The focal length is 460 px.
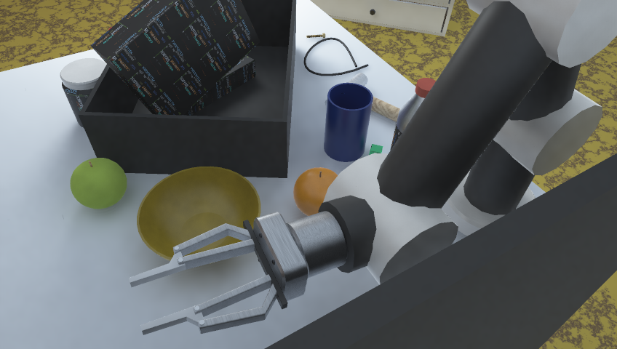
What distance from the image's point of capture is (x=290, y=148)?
0.80m

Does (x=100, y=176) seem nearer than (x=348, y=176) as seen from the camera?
No

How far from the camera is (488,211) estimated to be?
662 mm

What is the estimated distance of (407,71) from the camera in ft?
6.64

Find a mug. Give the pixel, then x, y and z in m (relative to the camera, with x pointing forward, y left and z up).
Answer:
(347,122), at (0.713, -0.061, 0.081)

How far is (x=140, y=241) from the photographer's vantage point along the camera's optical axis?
65.4 cm

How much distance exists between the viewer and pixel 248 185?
0.67 meters

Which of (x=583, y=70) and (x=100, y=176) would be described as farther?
(x=583, y=70)

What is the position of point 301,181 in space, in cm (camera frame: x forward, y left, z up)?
(65.9, 1.0, -1.0)

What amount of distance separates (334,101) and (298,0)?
53.1cm

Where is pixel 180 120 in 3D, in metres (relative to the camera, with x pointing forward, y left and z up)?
(0.660, 0.185, 0.078)

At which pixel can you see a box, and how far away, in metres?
(177,49), 0.709 metres

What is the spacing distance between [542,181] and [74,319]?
1.51 metres

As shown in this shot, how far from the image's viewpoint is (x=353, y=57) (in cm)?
99.9

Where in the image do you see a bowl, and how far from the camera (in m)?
(195, 208), 0.691 m

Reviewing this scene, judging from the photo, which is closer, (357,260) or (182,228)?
(357,260)

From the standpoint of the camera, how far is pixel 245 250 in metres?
0.48

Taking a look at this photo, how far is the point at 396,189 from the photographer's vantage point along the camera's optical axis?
1.558ft

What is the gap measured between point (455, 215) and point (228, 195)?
0.34m

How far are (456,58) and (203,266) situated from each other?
16.48 inches
